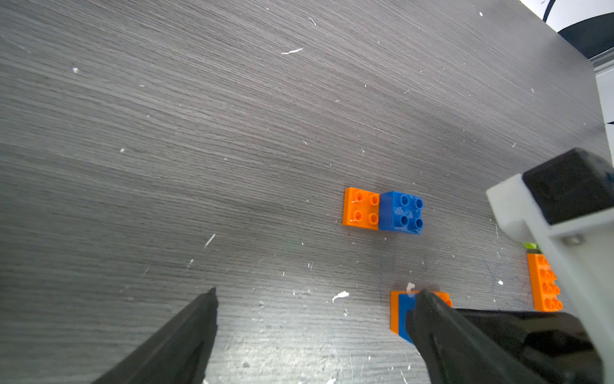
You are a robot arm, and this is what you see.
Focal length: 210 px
Operator: How deep is the orange brick seen at (361, 204) relative to the fingertips, in the gripper's pointing direction (millimetres)? Format: JSON
Robot: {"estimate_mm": 105}
Operator: Relative to the gripper, is the orange brick seen at (361, 204) on the left? Format: JSON
Robot: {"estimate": false}
